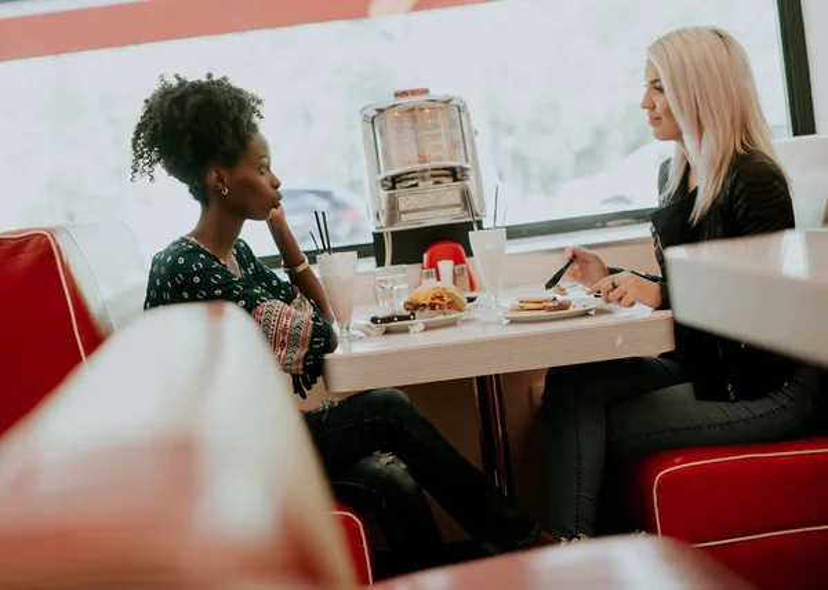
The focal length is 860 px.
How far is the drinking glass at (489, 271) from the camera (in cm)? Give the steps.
Endpoints: (486, 229), (494, 305)
Real size ≈ 17.8 cm
Size in pixels = sqrt((494 - 486)^2 + (305 - 229)^2) = 76 px
Depth = focal length * real size / size in pixels = 860 * 17.8 / 76 = 201.4 cm
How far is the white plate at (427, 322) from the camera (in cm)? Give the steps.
Endpoints: (383, 331), (462, 317)
Real size ≈ 16.4 cm
Size in pixels = sqrt((462 - 383)^2 + (331 - 317)^2) = 80 px
Depth = focal length * real size / size in pixels = 860 * 16.4 / 80 = 176.3 cm
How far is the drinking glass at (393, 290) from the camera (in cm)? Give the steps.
Endpoints: (390, 266), (390, 314)
Real size ≈ 10.9 cm
Size in pixels = 314 - 266 = 48 px
Depth = focal length * real size / size in pixels = 860 * 10.9 / 48 = 195.3 cm
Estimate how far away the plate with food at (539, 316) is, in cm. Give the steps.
Endpoints: (506, 319), (602, 302)
Real size ≈ 19.2 cm
Size in pixels = sqrt((602 - 506)^2 + (319 - 302)^2) = 97 px
Depth = focal length * real size / size in pixels = 860 * 19.2 / 97 = 170.2 cm
